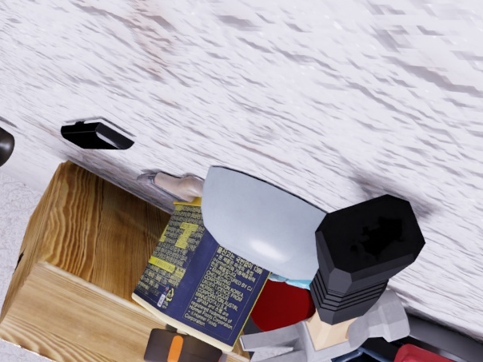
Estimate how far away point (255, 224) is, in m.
0.445
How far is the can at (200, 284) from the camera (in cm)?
62.0
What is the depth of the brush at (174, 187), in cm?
59.1
